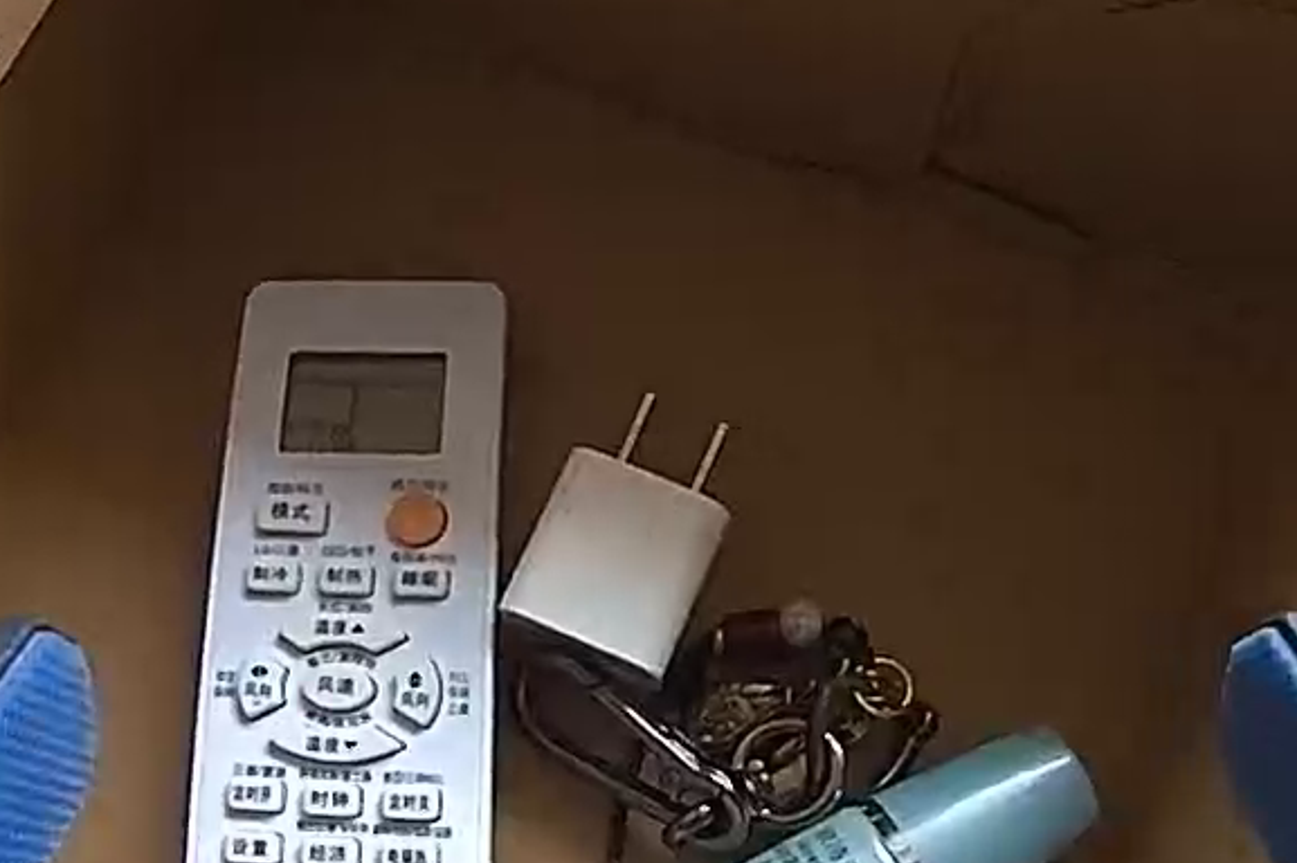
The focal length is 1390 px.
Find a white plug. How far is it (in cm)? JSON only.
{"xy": [610, 569], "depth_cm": 20.4}
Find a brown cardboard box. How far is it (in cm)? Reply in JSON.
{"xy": [1073, 162], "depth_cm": 23.1}
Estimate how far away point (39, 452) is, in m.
0.235
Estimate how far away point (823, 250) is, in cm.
25.3
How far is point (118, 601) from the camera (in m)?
0.224
